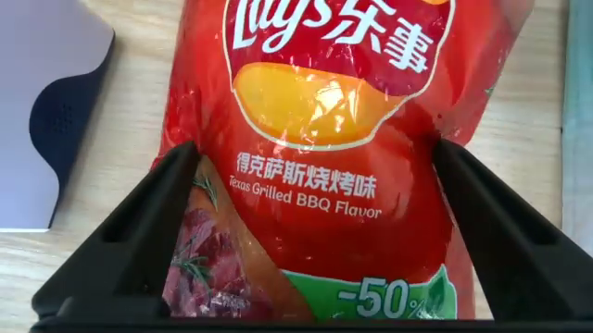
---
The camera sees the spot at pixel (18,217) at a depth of 13 cm.
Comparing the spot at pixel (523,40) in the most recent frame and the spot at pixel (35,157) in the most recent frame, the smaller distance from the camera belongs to the spot at pixel (35,157) in the most recent frame.
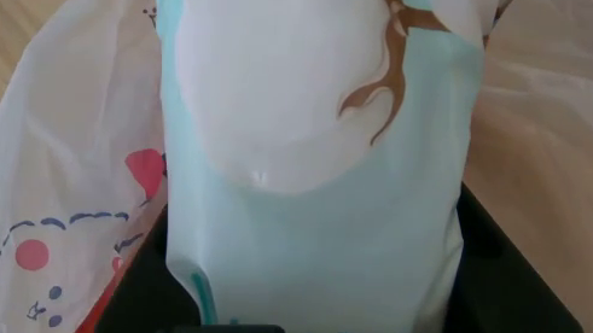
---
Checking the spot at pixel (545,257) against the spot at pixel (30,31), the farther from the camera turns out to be the spot at pixel (30,31).
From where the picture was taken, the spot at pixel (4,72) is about 26 cm away.
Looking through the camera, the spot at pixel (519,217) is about 18 cm away.
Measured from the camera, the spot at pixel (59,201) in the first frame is 16 cm away.
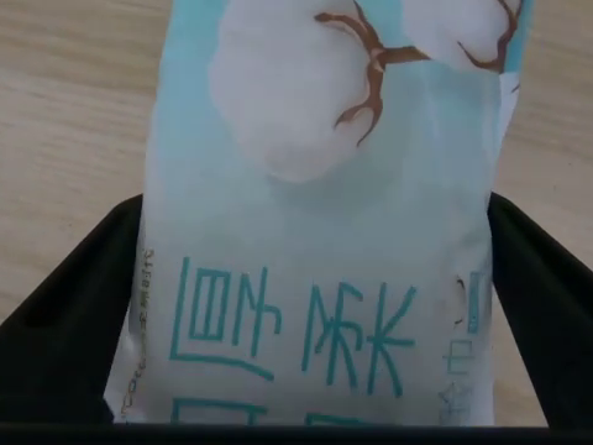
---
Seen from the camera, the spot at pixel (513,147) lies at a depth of 16 cm.
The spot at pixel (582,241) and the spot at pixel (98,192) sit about 19 cm from each other.
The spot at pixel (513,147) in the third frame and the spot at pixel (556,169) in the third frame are 2 cm apart.
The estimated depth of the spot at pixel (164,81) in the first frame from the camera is 16 cm.
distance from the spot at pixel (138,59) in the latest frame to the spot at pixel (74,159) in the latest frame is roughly 5 cm
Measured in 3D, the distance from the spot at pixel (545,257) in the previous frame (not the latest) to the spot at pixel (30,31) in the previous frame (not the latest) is 35 cm.
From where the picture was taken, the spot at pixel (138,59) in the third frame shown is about 16 cm away.
